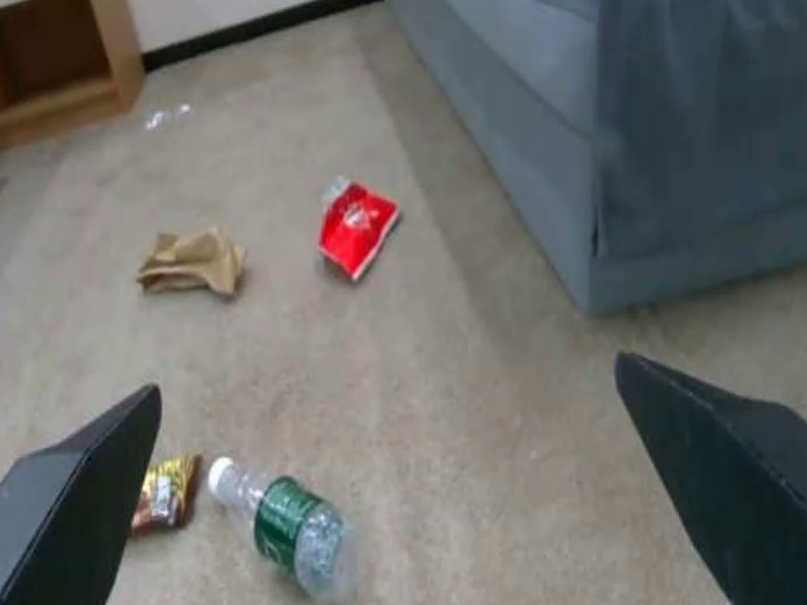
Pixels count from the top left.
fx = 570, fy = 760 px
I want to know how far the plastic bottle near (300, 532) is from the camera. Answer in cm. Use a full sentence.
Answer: The plastic bottle near (300, 532) sits 47.3cm from the camera.
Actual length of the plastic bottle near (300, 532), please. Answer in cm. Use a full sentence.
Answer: The longest side of the plastic bottle near (300, 532) is approximately 17.3cm.
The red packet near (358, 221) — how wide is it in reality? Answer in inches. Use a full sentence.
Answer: The width of the red packet near (358, 221) is 3.7in.
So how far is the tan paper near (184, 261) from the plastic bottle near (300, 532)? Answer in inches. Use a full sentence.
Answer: As the crow flies, the tan paper near (184, 261) to the plastic bottle near (300, 532) is 19.7in.
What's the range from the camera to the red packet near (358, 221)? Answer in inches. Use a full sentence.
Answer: The camera is separated from the red packet near (358, 221) by 34.0in.
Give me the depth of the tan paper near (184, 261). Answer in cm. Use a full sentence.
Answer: Seen from the camera, the tan paper near (184, 261) lies at a depth of 88.1cm.
